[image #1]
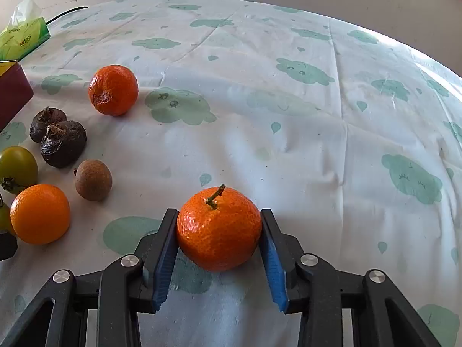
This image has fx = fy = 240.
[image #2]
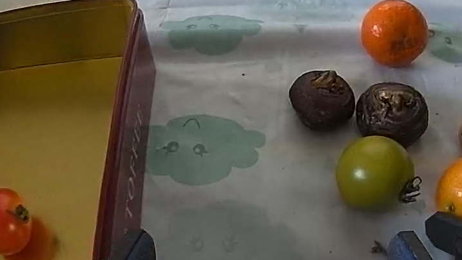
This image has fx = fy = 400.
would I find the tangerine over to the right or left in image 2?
Right

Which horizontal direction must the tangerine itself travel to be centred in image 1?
Right

